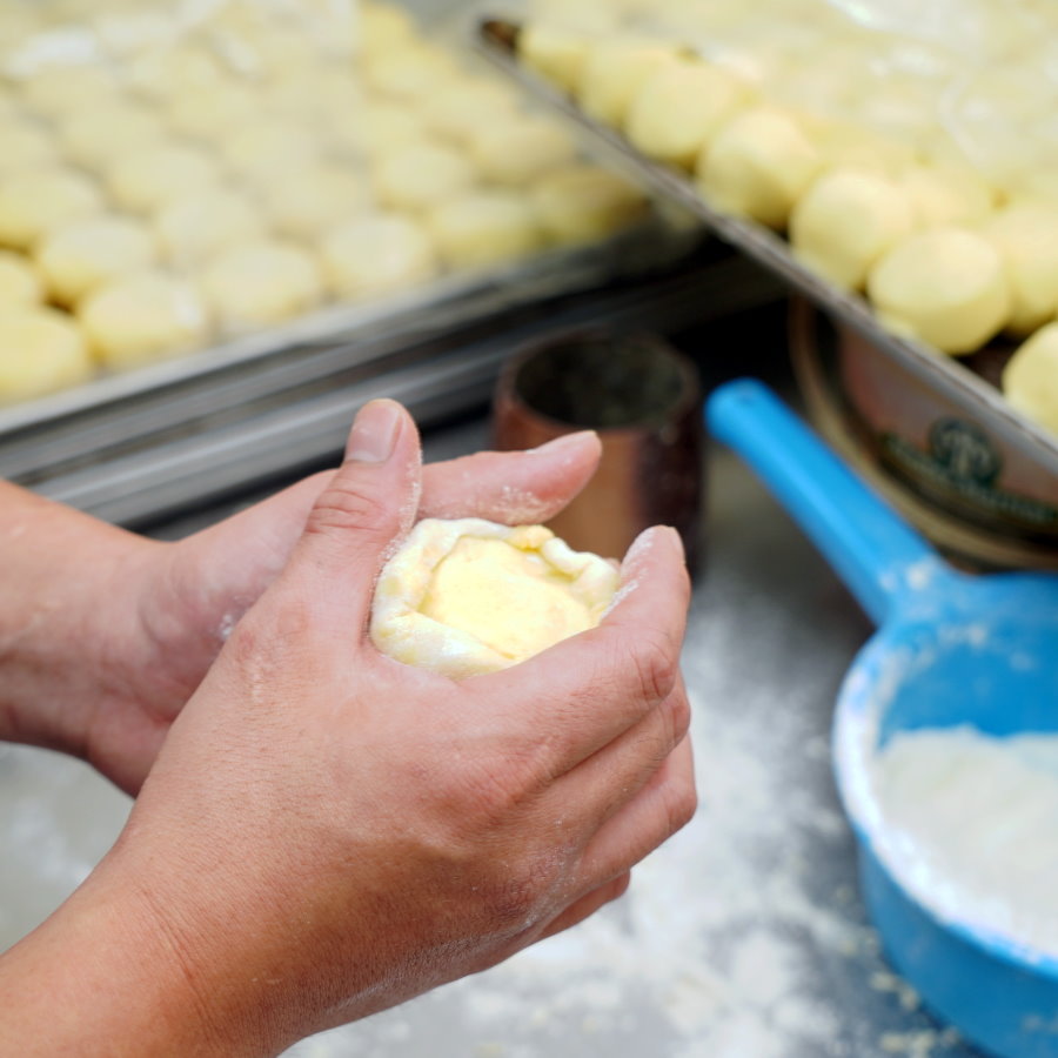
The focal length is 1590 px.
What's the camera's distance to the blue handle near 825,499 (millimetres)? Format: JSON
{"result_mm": 570}
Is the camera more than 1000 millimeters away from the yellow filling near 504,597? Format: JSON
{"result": false}
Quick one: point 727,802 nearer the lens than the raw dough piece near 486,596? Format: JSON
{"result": false}
